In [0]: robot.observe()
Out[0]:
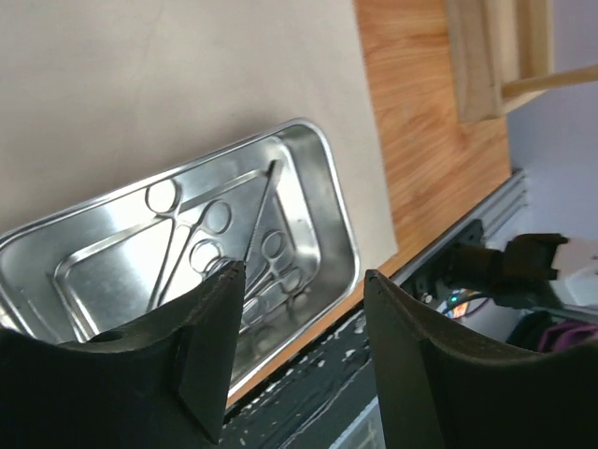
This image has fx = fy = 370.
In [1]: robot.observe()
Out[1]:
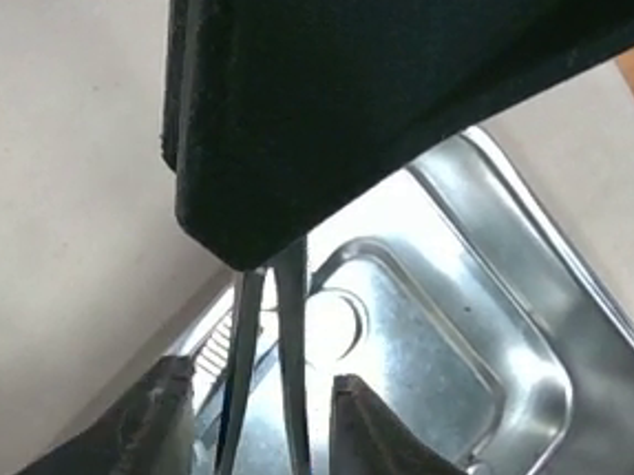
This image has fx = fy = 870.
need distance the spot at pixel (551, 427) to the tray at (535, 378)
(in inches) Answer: ~0.8 in
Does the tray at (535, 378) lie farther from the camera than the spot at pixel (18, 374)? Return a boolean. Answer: True
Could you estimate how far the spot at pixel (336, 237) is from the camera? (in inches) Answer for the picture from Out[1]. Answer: ~11.4 in
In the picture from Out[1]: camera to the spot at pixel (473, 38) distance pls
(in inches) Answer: ~3.4 in
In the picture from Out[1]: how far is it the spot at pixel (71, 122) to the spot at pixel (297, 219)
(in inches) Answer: ~6.8 in
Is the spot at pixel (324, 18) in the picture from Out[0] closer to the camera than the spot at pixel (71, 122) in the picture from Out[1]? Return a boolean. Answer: False
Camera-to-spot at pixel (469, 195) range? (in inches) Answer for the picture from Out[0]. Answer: ~22.2 in
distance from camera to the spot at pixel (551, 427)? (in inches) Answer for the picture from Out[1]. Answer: ~12.8 in
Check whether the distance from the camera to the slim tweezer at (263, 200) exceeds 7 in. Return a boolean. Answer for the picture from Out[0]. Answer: True
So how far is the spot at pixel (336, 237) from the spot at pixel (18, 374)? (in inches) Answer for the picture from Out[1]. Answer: ~4.4 in
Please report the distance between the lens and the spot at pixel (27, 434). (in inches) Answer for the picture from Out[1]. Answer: ~9.8 in
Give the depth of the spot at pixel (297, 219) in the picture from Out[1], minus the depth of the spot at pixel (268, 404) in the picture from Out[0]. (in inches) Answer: -9.4 in
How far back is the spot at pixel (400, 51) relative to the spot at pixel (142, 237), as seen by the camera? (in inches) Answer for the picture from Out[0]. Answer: ~6.8 in
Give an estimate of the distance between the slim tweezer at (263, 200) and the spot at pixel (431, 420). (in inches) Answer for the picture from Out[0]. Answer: ~10.0 in
